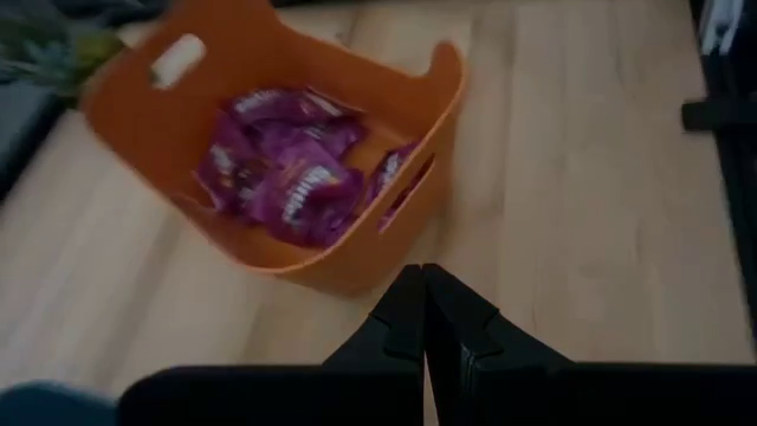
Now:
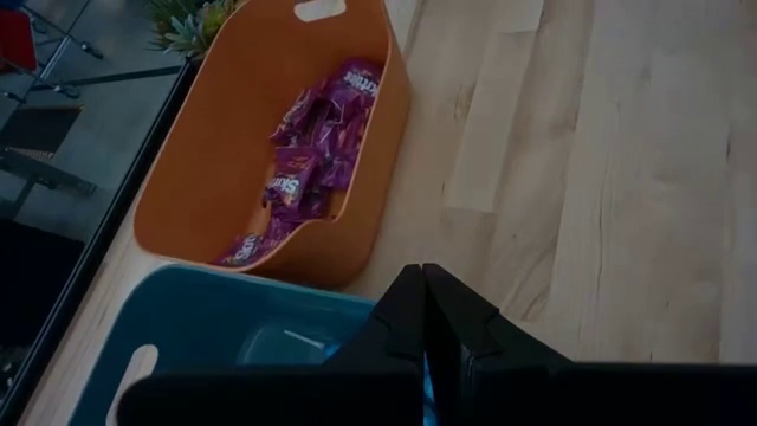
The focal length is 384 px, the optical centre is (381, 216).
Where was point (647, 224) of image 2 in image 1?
[577, 318]
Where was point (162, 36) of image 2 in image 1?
[12, 63]
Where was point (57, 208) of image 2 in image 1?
out of view
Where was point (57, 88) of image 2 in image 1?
out of view
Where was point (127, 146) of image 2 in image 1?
out of view
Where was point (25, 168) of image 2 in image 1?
out of view
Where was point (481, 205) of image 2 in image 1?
hidden
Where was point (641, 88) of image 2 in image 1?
[560, 175]
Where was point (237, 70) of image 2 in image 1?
[119, 123]
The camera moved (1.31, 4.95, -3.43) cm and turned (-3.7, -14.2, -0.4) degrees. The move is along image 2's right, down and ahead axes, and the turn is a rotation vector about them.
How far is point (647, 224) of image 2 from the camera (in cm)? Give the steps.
Match in image 1: (577, 318)
Lens distortion: small
Without the rotation = (577, 318) rotated by (3.7, 14.2, 0.4) degrees = (712, 310)
Parallax in y = 310 - 224 = 86 px
Pixels from centre = 310 - 216 = 94 px
Depth = (focal length * move down - pixels from centre * move ahead) / parallax = (384 * 4.95 - 94 * (-3.43)) / 86 = (1900.8 - (-322.42)) / 86 = 2223.22 / 86 = 25.9 cm
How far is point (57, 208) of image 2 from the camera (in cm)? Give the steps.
Match in image 1: out of view, so can't triangulate
Depth: about 248.4 cm
